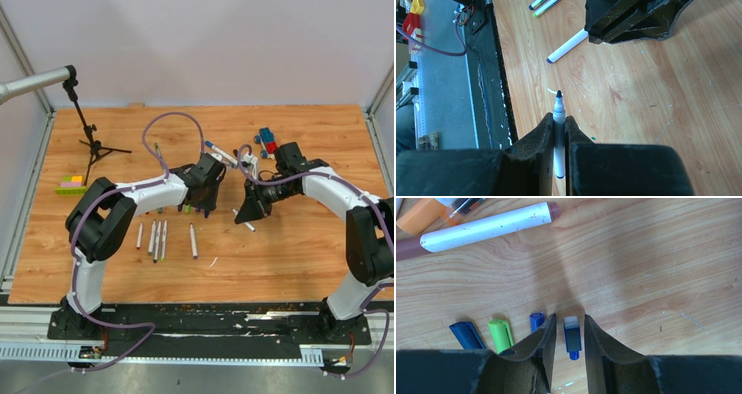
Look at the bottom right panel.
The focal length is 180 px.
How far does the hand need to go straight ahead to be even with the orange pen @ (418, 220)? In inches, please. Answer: 1.1 inches
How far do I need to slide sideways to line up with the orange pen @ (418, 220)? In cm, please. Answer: 9.7 centimetres left
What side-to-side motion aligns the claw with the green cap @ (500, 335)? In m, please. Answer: 0.056 metres left
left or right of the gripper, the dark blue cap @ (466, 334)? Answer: left
